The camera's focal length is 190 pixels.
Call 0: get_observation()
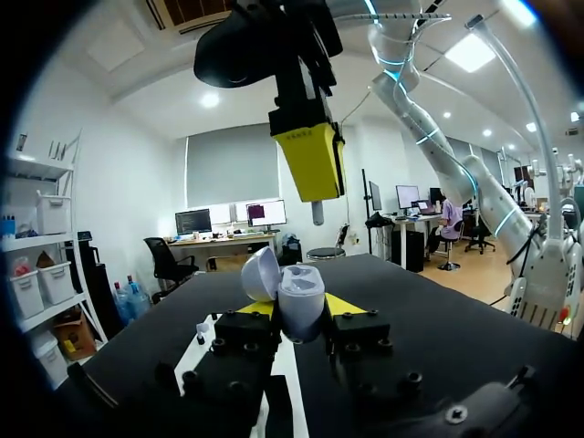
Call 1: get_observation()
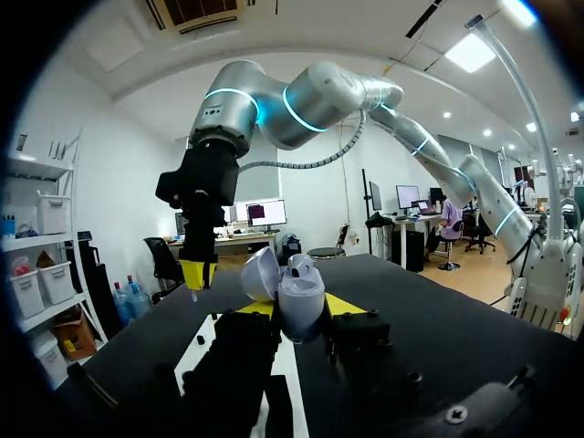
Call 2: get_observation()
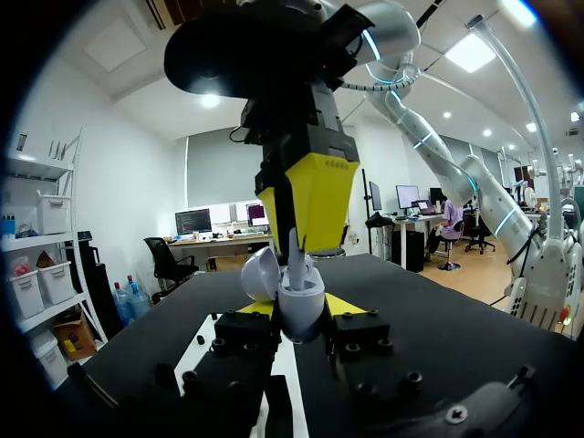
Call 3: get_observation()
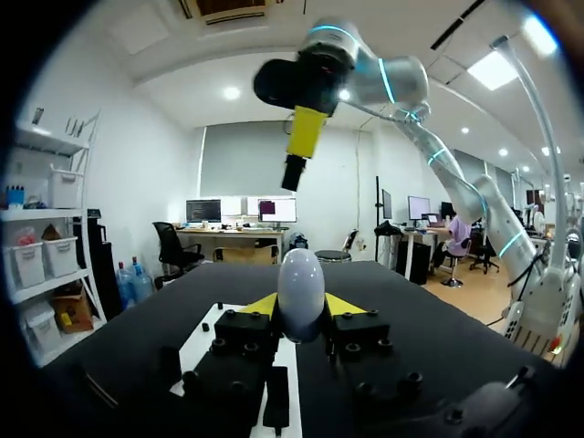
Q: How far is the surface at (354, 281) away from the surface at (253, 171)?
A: Roughly 2676 mm
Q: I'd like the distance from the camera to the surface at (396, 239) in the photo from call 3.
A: Roughly 2561 mm
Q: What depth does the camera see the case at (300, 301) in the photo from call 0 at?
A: Roughly 101 mm
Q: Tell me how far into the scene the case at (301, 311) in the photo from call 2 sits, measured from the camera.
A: Roughly 86 mm
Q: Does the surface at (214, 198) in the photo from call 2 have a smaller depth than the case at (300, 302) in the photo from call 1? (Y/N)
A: N
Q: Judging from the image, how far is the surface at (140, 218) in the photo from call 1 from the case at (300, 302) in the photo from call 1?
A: Roughly 2736 mm
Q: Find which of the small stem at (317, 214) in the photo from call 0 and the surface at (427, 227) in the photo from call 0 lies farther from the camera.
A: The surface at (427, 227) in the photo from call 0
